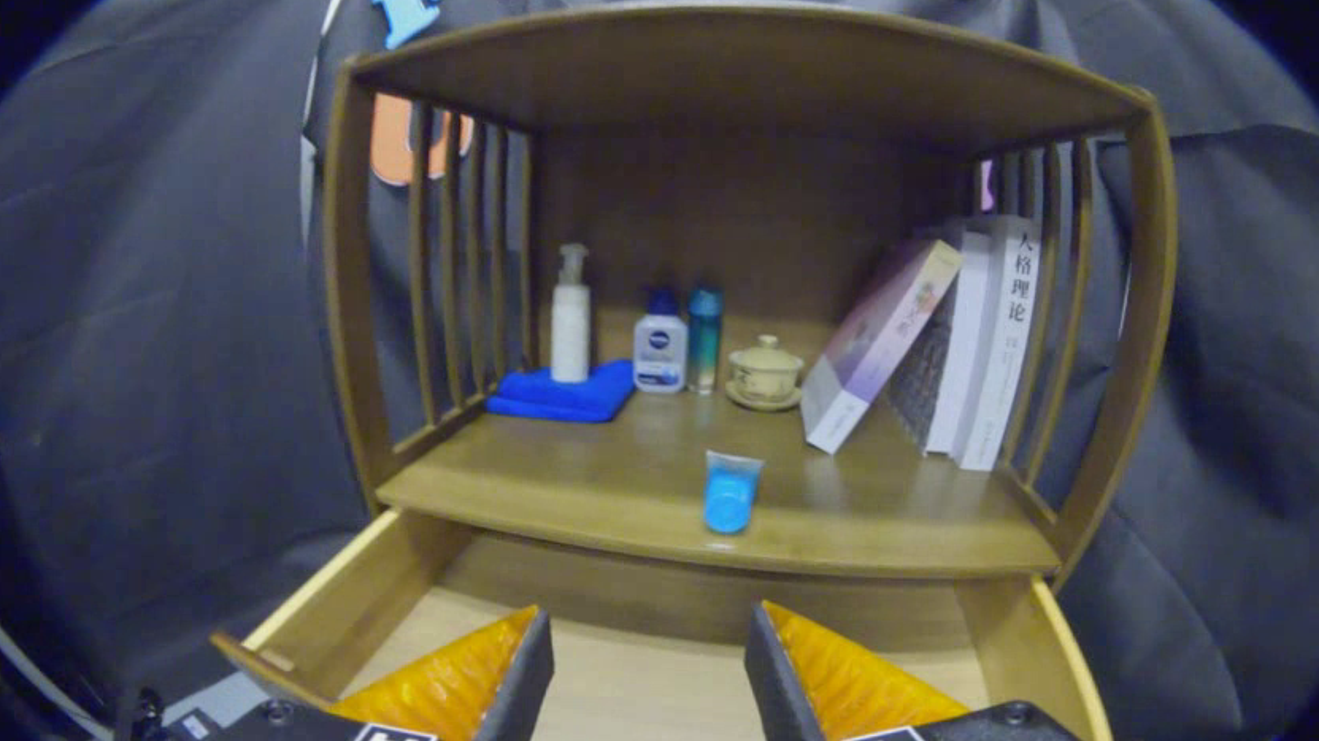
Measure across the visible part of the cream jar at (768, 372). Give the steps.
Real size ≈ 8.4 cm
Edge pixels: (725, 370), (801, 375)
Size in pixels = √((801 - 725)² + (375 - 370)²) = 76 px
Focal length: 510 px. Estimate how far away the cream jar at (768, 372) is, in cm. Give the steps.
Distance from the camera = focal length × real size / size in pixels = 510 × 8.4 / 76 = 56.4 cm
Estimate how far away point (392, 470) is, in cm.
37.5
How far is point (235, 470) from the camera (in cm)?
84.2
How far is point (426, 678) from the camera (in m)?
0.092
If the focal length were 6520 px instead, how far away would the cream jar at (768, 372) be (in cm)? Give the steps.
Distance from the camera = focal length × real size / size in pixels = 6520 × 8.4 / 76 = 720.6 cm
